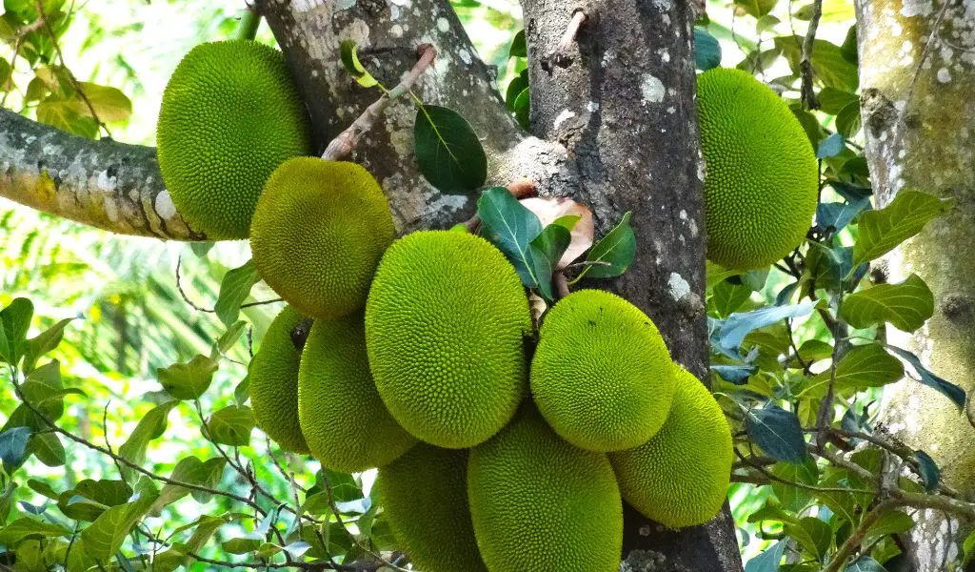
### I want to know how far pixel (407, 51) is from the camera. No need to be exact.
220 cm.

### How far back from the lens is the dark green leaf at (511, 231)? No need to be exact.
206 cm.

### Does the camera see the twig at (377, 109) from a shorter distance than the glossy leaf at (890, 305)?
Yes.

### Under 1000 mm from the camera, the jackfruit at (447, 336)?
No.

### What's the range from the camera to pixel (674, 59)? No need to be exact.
225 cm.

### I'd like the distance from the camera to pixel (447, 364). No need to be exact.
192 cm.

